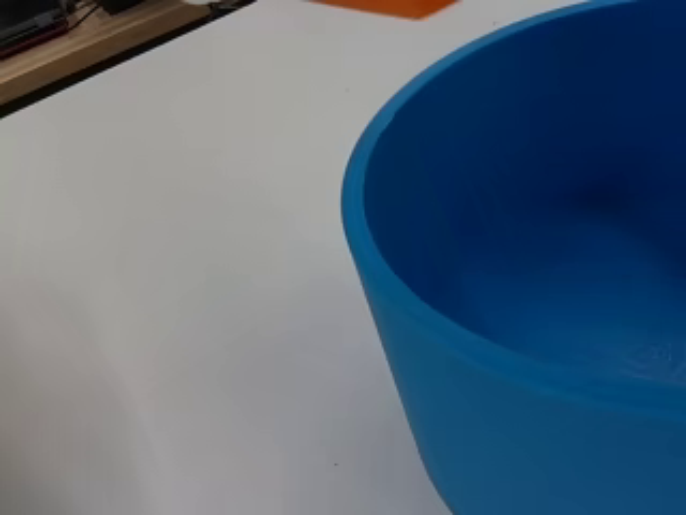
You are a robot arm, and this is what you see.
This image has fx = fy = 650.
[request] Determine whether the container located at column 537, row 267 is located at a distance greater than 12 centimetres from the camera.
[reply] yes
